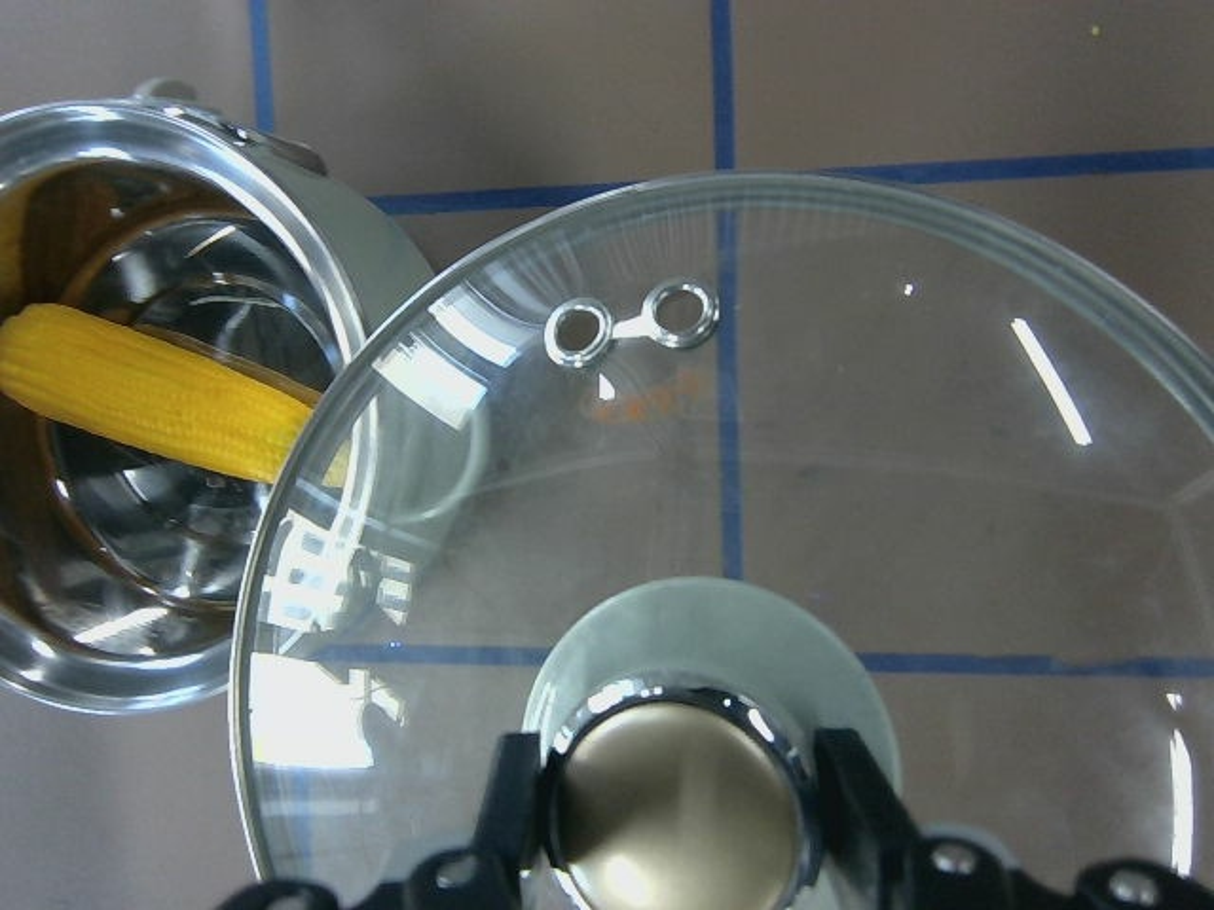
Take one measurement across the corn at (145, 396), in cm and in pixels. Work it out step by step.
True size ≈ 4.9 cm
Edges: (129, 444), (164, 342)
Size in pixels = √((164 - 129)² + (444 - 342)²) = 108 px
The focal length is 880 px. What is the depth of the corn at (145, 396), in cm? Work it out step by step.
Depth = focal length × true size / size in pixels = 880 × 4.9 / 108 = 39.9 cm
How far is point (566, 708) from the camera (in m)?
0.154
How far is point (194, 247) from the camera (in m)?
0.414
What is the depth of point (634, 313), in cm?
21.3
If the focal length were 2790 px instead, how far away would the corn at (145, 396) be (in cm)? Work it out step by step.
Depth = focal length × true size / size in pixels = 2790 × 4.9 / 108 = 126.6 cm
